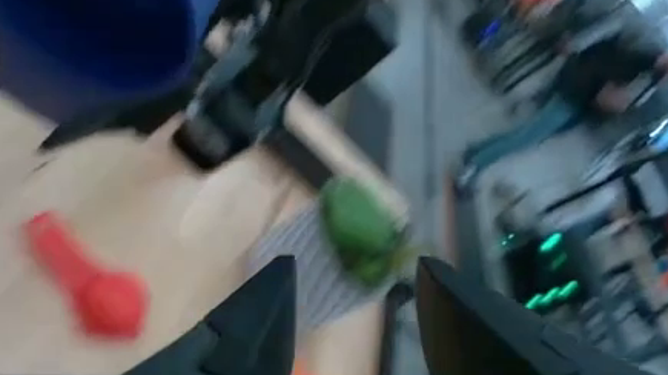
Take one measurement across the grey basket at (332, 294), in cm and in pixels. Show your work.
Real size ≈ 11.9 cm
Edges: (280, 227), (348, 310)
Apparent size = √((348 − 280)² + (310 − 227)²) = 107 px
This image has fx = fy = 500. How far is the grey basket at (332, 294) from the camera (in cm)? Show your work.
Distance from the camera = focal length × real size / apparent size = 500 × 11.9 / 107 = 55.6 cm
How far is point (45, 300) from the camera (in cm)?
41.5
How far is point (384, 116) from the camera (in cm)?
347.8
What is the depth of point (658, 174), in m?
3.581
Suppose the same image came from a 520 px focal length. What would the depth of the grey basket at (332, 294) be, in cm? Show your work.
Distance from the camera = focal length × real size / apparent size = 520 × 11.9 / 107 = 57.8 cm
